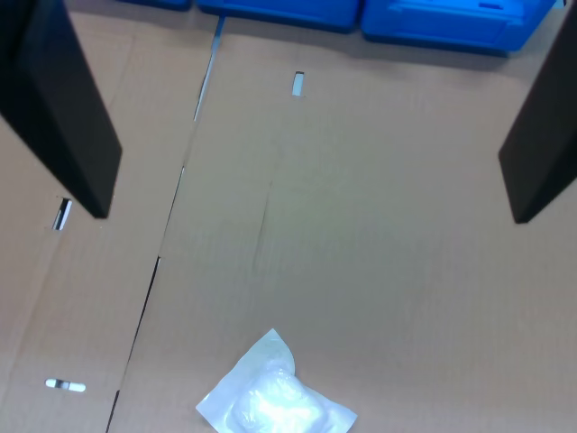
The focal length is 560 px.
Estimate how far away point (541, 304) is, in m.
0.422
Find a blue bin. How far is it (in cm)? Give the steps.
Position in the image: (489, 24)
Endpoints: (361, 25), (537, 25)
Apparent size = 537 − 361 = 176 px
Real size ≈ 15.1 cm
Depth = focal length × real size ÷ apparent size = 560 × 15.1 ÷ 176 = 48.0 cm
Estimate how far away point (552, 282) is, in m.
0.431
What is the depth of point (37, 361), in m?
0.385
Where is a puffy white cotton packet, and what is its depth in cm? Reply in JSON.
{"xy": [261, 397], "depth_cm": 35.1}
